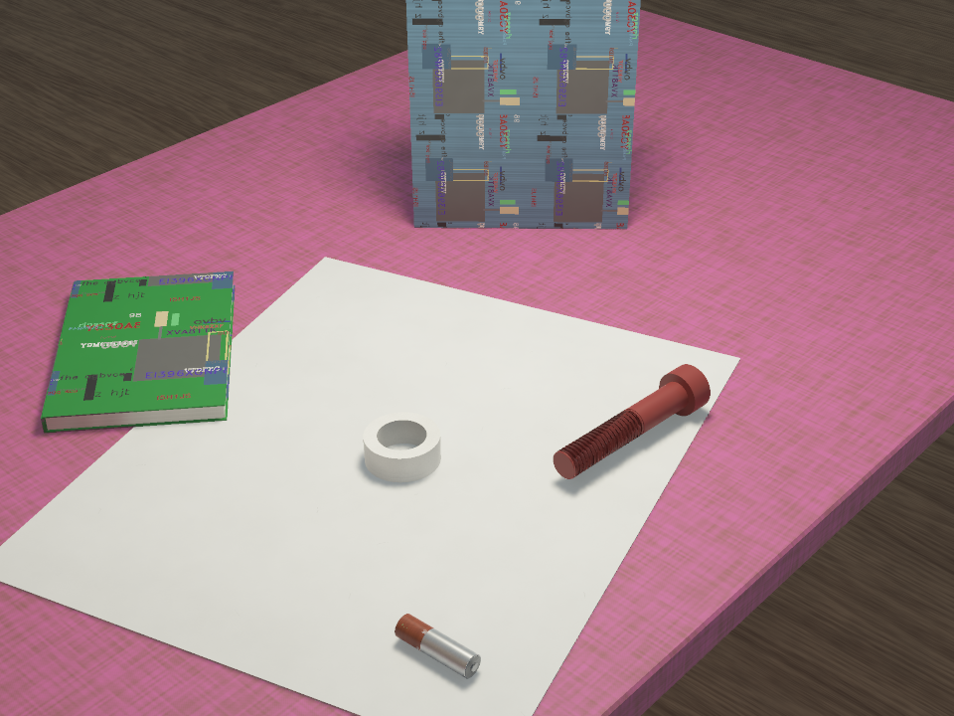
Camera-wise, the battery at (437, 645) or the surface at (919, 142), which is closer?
the battery at (437, 645)
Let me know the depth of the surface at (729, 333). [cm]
105.4 centimeters
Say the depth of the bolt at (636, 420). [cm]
92.7 centimeters
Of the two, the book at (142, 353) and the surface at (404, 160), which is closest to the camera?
the book at (142, 353)
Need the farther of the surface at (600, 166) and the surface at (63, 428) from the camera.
the surface at (600, 166)
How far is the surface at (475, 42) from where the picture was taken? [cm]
109.8 centimeters
